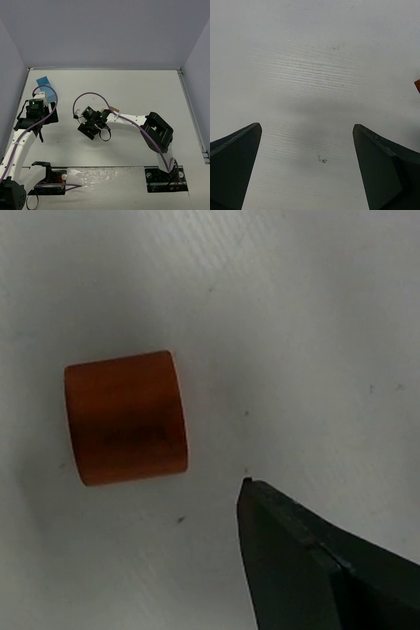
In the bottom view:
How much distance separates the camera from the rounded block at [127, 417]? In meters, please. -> 0.151 meters
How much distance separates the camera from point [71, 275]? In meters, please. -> 0.150 meters
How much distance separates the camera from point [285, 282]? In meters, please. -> 0.161 meters
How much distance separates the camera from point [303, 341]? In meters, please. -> 0.168 meters
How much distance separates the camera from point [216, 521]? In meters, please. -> 0.184 meters
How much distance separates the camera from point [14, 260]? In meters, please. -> 0.146 meters
